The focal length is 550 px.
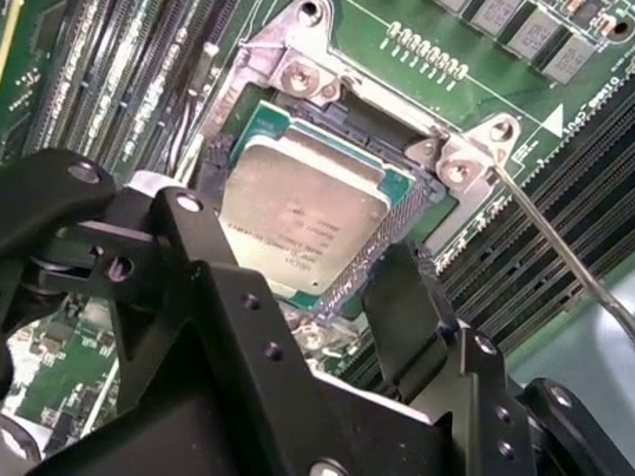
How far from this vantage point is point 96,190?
9.7 centimetres

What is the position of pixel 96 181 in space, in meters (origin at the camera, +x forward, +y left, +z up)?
(0.099, 0.041, 0.010)

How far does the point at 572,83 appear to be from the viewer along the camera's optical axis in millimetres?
135

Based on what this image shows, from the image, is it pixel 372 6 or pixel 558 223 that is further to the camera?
pixel 558 223

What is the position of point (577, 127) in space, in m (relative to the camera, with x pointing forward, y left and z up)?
(0.142, -0.065, 0.027)

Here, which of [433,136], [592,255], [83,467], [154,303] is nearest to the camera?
[83,467]

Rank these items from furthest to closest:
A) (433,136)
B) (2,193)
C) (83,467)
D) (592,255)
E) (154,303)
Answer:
(592,255)
(433,136)
(154,303)
(2,193)
(83,467)

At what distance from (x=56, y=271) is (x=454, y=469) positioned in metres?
0.075

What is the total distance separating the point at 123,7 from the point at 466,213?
0.102 meters

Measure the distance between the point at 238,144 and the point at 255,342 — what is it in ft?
0.240

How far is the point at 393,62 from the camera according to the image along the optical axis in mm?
131

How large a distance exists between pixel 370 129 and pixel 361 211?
0.022 m

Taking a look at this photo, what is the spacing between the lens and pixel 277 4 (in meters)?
0.123

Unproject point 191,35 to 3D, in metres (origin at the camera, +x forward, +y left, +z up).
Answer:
(0.126, 0.029, 0.047)

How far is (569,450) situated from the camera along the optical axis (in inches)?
4.21

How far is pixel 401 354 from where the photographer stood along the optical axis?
13.1 cm

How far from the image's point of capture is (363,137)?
0.140 m

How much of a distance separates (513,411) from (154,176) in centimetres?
9.7

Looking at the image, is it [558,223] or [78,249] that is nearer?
[78,249]

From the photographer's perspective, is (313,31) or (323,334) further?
(323,334)

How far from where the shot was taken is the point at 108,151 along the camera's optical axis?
0.462 feet

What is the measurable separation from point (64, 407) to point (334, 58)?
0.167 meters

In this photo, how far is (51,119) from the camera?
0.133 m
